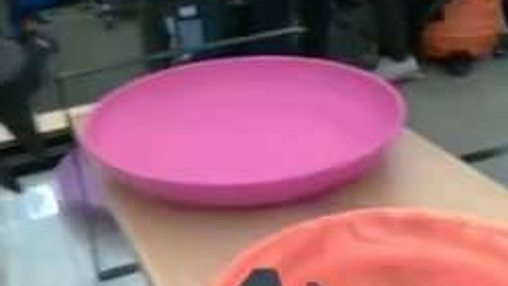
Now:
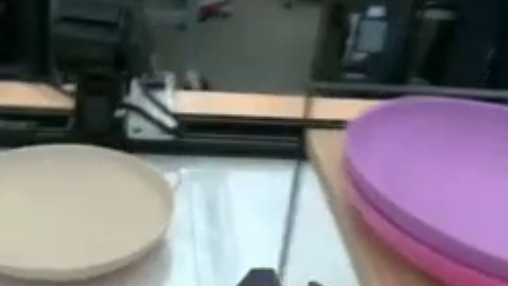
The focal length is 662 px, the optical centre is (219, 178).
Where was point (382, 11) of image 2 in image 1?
[193, 9]
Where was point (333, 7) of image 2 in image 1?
[148, 17]
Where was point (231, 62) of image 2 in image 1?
[66, 94]
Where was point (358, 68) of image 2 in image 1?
hidden
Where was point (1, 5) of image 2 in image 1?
out of view
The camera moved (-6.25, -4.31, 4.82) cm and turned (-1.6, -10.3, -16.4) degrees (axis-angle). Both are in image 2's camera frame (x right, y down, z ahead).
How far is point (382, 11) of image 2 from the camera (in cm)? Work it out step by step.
Match in image 1: (193, 9)
Lens distortion: small
With the camera's turn undone = (193, 9) rotated by (1.6, 10.3, 16.4) degrees = (364, 3)
Shift in x = 364 - 382 = -18 px
Pixels from centre = 364 - 219 = 145 px
Depth = (focal length * move right - pixels from centre * move ahead) / shift = (662 * (-6.25) - 145 * 4.82) / (-18) = (-4137.5 - 698.9) / (-18) = -4836.4 / (-18) = 268.7 cm
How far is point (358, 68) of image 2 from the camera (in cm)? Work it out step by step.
Match in image 1: hidden, so can't triangulate
Depth by eye ~ 283.3 cm
